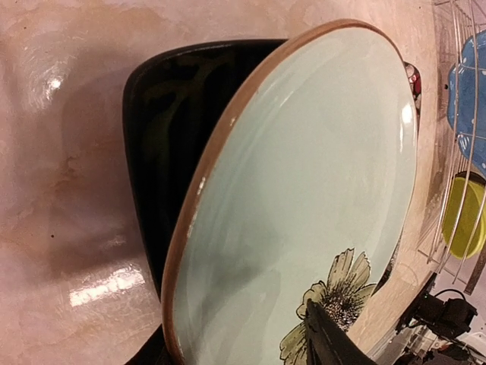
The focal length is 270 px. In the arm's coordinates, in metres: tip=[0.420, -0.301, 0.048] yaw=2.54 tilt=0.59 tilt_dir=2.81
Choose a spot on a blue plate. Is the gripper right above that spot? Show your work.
Blue plate: pixel (466, 85)
Spot straight below the gripper: (202, 267)
Offset right in the picture ≈ 0.306 m
Offset up in the picture ≈ 0.111 m
Picture right, in the arm's axes = (cos(yaw), sin(yaw)) = (cos(2.54), sin(2.54)) = (-0.824, 0.566)
Picture up, in the arm's axes = (-sin(yaw), cos(yaw)) = (-0.566, -0.824)
Move = offset right * picture right + offset up * picture up = 0.306 * (-0.824, 0.566) + 0.111 * (-0.566, -0.824) = (-0.315, 0.082) m
New position = tip + move = (0.420, -0.301) + (-0.315, 0.082) = (0.105, -0.219) m
Distance to move = sqrt((-0.315)^2 + 0.082^2) = 0.325 m
Lined up (within 0.02 m)? 0.325 >= 0.02, so no
